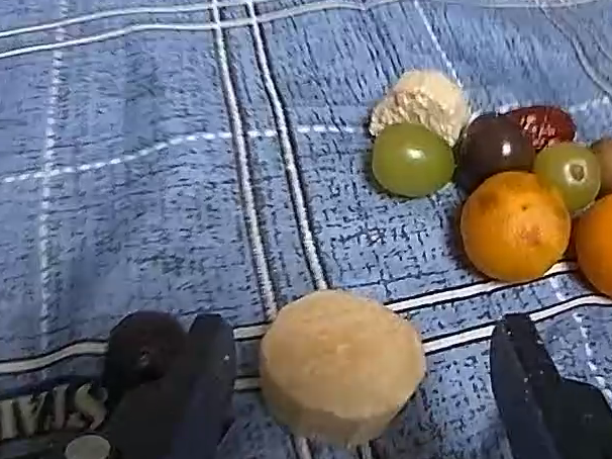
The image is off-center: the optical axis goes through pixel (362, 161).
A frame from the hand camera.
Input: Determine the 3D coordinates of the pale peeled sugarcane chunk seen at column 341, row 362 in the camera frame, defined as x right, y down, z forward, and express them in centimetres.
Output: [-0.5, 4.1, 12.5]
